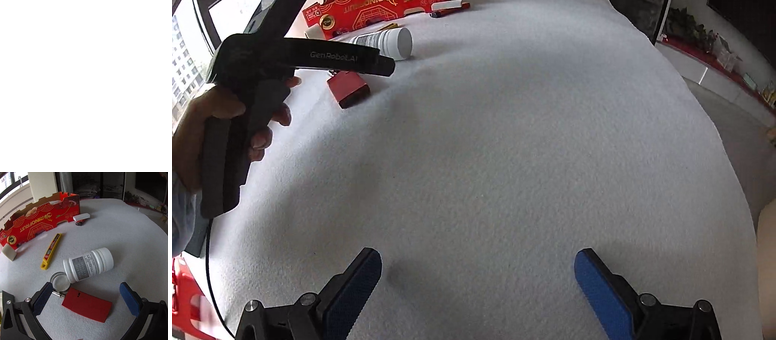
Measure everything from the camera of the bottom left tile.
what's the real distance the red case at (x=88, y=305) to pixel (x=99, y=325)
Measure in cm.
3.9
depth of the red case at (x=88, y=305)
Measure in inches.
3.7
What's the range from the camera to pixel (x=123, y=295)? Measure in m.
0.088
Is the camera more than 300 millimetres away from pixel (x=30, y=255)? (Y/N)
N.
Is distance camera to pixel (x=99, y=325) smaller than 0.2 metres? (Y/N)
Y.
